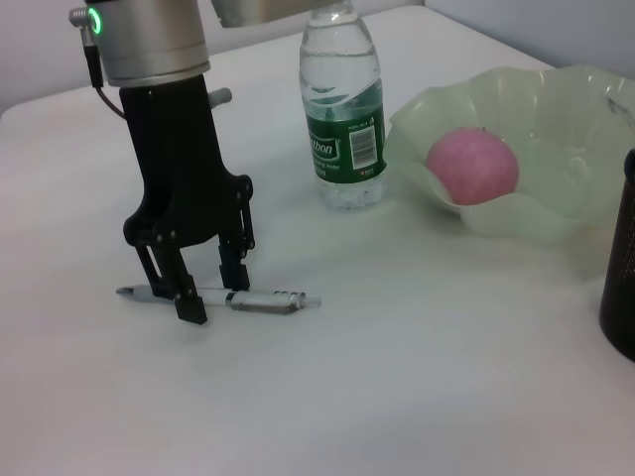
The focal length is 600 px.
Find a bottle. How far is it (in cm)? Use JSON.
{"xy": [342, 114], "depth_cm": 43.1}
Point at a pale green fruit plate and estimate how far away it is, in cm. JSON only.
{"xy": [566, 108], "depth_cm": 50.1}
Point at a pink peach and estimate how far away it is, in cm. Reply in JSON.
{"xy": [474, 167], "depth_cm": 42.0}
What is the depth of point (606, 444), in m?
0.293
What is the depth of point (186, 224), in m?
0.344
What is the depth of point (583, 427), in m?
0.302
